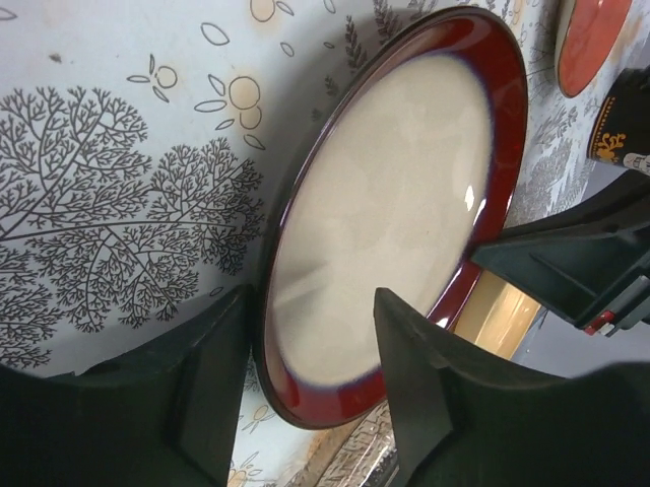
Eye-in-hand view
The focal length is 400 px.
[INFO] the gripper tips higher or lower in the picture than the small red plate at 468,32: lower
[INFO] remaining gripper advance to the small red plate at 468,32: 0.082 m
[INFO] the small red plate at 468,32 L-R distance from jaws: right: 0.060 m
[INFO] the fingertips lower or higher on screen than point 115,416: higher
